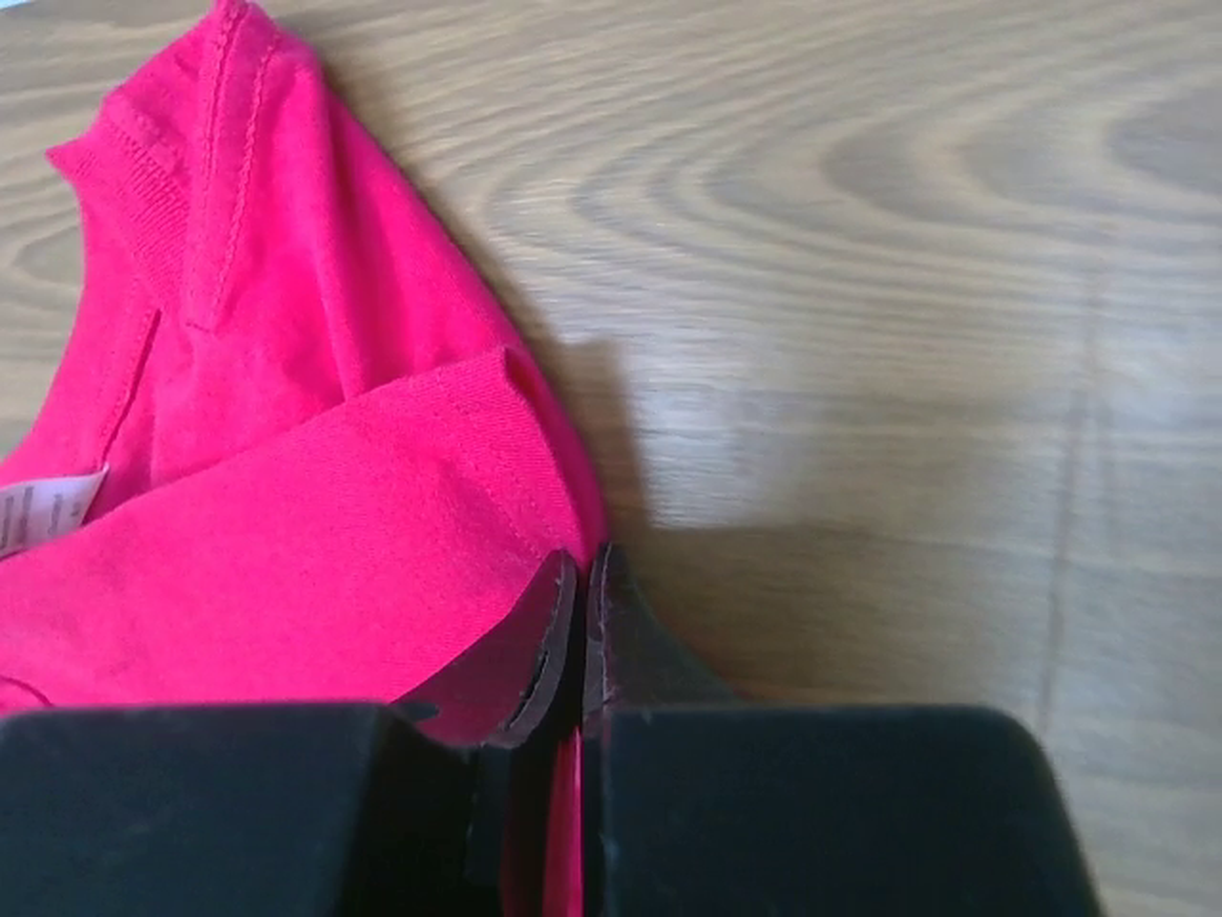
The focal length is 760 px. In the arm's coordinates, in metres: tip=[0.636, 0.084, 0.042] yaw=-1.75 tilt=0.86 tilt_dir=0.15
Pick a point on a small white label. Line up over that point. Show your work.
Small white label: pixel (41, 511)
Spot straight below the gripper: (589, 561)
Offset right in the image ≈ -0.148 m
Offset up in the image ≈ 0.006 m
Image right, in the arm's axes = (cos(yaw), sin(yaw)) = (cos(-1.75), sin(-1.75)) = (-0.178, -0.984)
Image up, in the arm's axes = (-sin(yaw), cos(yaw)) = (0.984, -0.178)
Move = offset right × image right + offset up × image up = -0.148 × (-0.178, -0.984) + 0.006 × (0.984, -0.178) = (0.032, 0.145) m
Goal = tip + move = (0.636, 0.084) + (0.032, 0.145) = (0.668, 0.229) m
Length of the move = √(0.032² + 0.145²) = 0.148 m
Already lined up (within 0.02 m)? 0.148 ≥ 0.02, so no
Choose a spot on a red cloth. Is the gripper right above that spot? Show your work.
Red cloth: pixel (337, 444)
Spot straight below the gripper: (589, 561)
Offset right in the image ≈ -0.050 m
Offset up in the image ≈ 0.023 m
Image right, in the arm's axes = (cos(yaw), sin(yaw)) = (cos(-1.75), sin(-1.75)) = (-0.178, -0.984)
Image up, in the arm's axes = (-sin(yaw), cos(yaw)) = (0.984, -0.178)
Move = offset right × image right + offset up × image up = -0.050 × (-0.178, -0.984) + 0.023 × (0.984, -0.178) = (0.032, 0.045) m
Goal = tip + move = (0.636, 0.084) + (0.032, 0.045) = (0.668, 0.129) m
Length of the move = √(0.032² + 0.045²) = 0.055 m
Lined up (within 0.02 m)? 0.055 ≥ 0.02, so no
